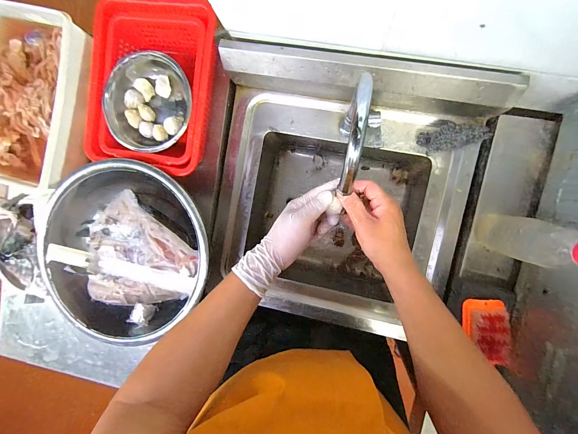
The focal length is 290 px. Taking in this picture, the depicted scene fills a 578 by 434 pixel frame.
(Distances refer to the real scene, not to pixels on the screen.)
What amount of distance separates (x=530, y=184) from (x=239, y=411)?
61.0 cm

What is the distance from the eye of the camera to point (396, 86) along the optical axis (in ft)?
1.652

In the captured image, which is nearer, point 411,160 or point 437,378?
point 437,378

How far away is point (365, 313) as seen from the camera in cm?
62.5

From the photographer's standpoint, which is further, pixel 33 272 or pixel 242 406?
pixel 33 272

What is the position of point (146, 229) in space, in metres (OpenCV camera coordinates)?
(-0.282, 0.025, 0.566)

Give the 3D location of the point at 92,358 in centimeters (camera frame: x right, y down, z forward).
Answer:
(-47.3, 33.8, 68.9)

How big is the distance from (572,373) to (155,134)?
2.494 feet

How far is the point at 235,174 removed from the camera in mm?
631

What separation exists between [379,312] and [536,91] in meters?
0.498

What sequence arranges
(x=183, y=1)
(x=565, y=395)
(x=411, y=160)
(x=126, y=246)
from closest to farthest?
1. (x=565, y=395)
2. (x=183, y=1)
3. (x=126, y=246)
4. (x=411, y=160)

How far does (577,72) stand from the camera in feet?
1.402

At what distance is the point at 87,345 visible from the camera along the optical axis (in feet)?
2.257

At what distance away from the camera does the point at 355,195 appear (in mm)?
412

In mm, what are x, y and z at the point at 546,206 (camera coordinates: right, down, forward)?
(437, -18, 487)

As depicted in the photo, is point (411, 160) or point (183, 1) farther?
point (411, 160)

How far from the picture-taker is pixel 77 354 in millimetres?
690

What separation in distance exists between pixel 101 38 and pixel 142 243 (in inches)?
15.58

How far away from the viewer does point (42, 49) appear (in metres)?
0.588

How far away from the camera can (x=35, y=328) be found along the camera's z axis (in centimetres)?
70.6

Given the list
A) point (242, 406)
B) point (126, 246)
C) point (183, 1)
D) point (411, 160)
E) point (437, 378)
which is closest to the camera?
point (242, 406)

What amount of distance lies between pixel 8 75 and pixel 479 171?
989mm

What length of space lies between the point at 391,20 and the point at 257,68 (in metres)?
0.227
